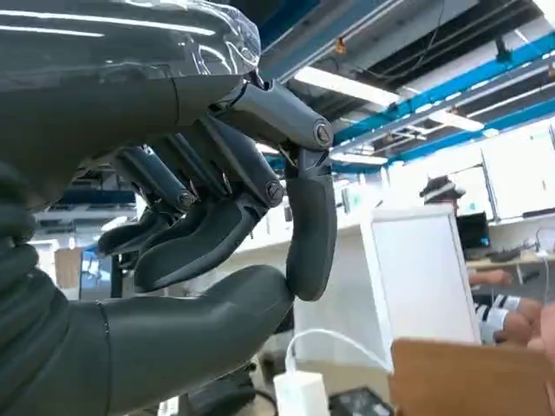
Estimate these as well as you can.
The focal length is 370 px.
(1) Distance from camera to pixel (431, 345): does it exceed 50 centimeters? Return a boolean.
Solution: False
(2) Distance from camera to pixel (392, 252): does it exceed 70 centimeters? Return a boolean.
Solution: False
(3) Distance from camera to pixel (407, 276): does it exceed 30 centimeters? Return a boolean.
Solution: True
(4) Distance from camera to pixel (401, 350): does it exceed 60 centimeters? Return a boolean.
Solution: False
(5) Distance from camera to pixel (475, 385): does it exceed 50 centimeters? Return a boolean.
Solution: False
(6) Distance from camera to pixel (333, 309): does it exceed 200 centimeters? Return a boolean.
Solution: False
